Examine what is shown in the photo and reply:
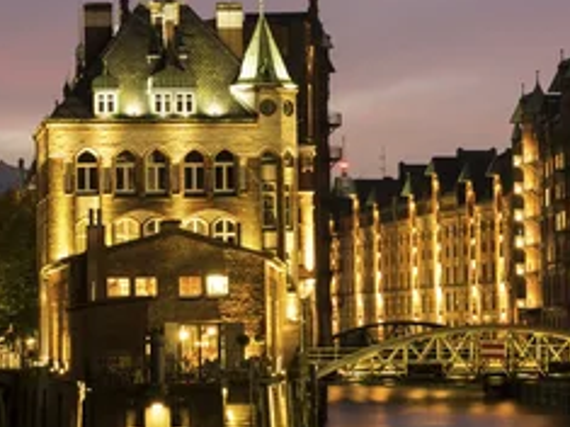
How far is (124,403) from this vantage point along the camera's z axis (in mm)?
76820

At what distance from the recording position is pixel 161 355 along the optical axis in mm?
77542

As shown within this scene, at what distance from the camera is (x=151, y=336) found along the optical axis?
79279 millimetres

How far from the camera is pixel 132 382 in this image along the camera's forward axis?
79.1 m
